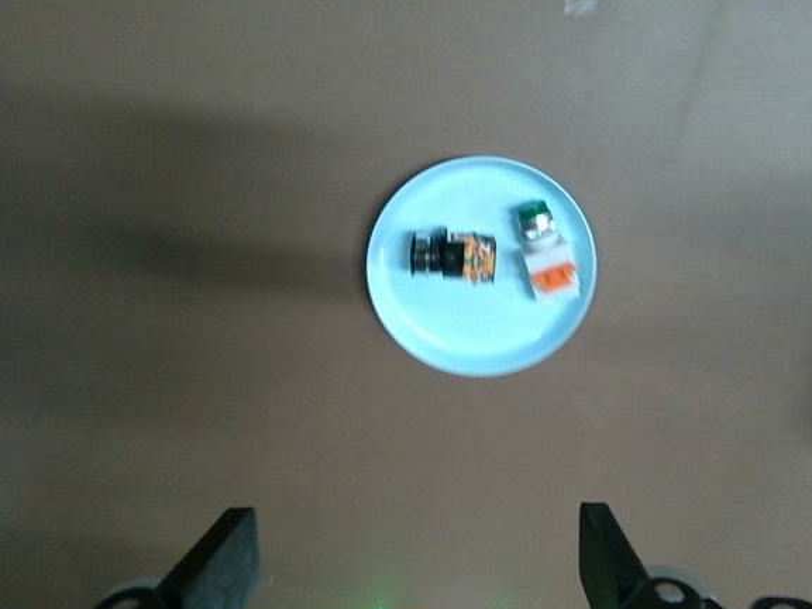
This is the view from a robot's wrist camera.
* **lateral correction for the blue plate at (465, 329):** right
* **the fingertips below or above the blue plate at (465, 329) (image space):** below
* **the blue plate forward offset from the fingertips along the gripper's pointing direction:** 31 cm
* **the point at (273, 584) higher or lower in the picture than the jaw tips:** lower
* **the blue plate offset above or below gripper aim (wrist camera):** 2 cm up
